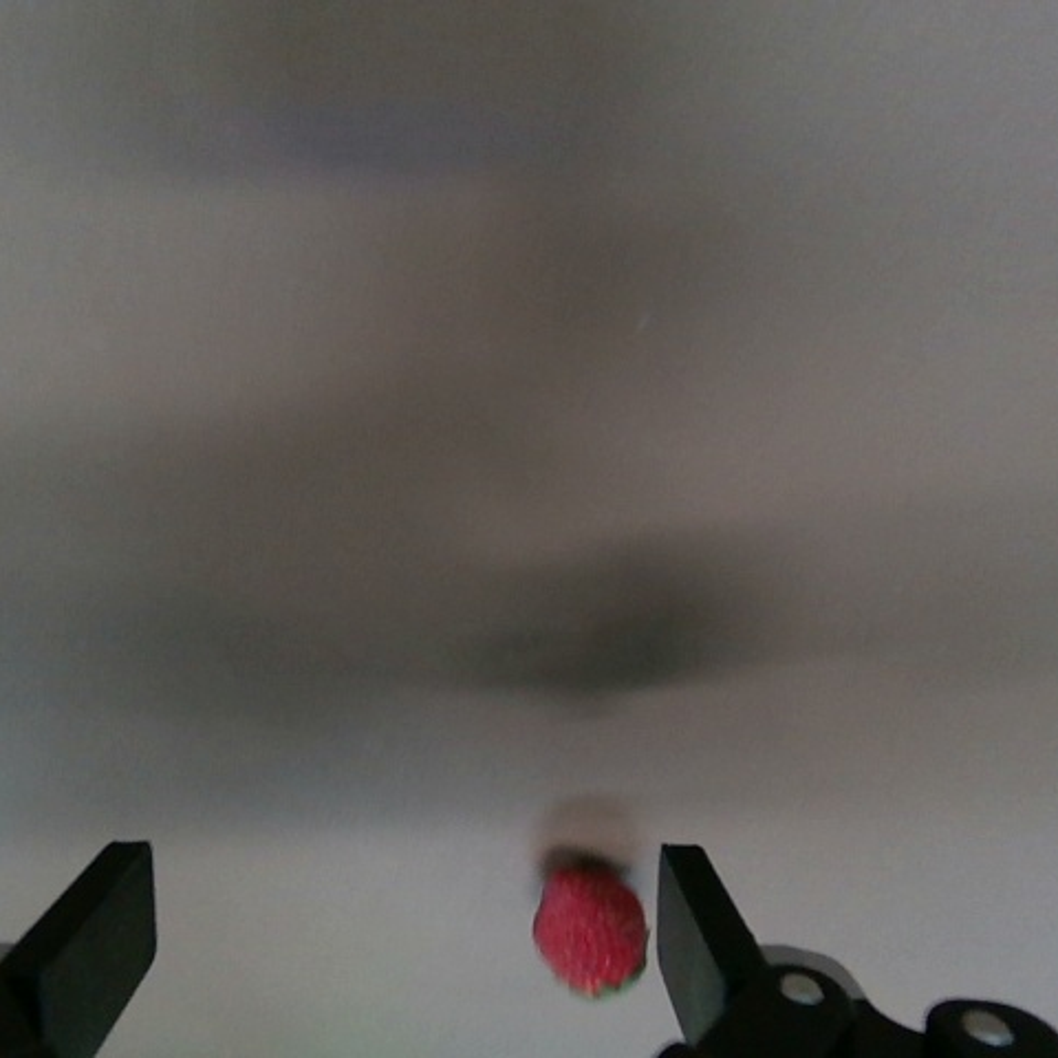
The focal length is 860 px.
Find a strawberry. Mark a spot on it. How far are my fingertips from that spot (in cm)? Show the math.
Where the fingertips would meet: at (409, 861), depth ≈ 16.4 cm
Strawberry: at (591, 926), depth ≈ 22.1 cm
Ahead = object depth - fingertip depth = 22.1 - 16.4 = 5.7 cm
Right of the fingertips ≈ 4.4 cm
Down from the fingertips ≈ 3.9 cm
Total distance = √(ahead² + right² + down²) = √(5.7² + 4.4² + 3.9²) = 8.2 cm
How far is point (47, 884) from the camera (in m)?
0.23
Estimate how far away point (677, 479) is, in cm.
16.3
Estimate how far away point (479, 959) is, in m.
0.27
